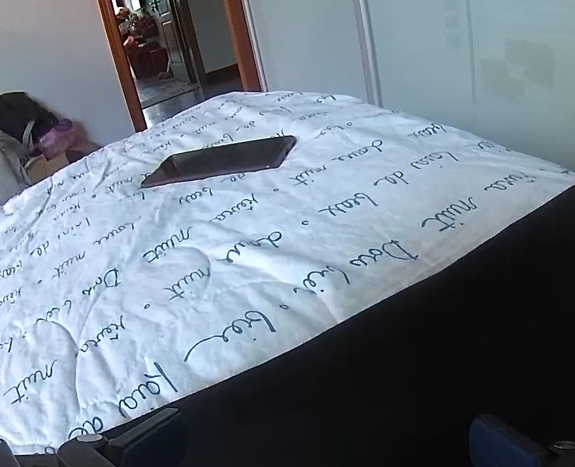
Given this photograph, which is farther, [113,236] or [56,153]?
[56,153]

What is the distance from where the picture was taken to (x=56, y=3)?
6.526 ft

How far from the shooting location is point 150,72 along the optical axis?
160.47 inches

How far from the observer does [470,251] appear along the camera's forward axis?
9.85 inches

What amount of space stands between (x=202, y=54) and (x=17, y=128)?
226.6cm

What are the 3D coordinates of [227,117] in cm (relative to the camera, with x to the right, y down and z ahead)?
(-8.0, -15.4, 59.7)

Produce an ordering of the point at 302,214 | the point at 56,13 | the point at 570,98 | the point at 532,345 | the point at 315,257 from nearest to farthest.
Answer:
1. the point at 532,345
2. the point at 315,257
3. the point at 302,214
4. the point at 570,98
5. the point at 56,13

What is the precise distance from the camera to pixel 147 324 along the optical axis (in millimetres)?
265

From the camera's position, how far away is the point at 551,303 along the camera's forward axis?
0.198 metres

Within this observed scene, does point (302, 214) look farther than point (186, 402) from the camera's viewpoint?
Yes

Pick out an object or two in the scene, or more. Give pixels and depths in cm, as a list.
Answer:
- bed [216, 274]: 28.9 cm

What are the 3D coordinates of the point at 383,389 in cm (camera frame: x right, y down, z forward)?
(4.0, 6.5, 18.2)

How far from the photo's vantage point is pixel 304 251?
0.289 meters

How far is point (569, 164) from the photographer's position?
0.567 metres

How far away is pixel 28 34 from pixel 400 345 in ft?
8.320

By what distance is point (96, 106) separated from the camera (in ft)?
7.623

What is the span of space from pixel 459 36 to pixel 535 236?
54.0 centimetres

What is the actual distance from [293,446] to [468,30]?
67.4cm
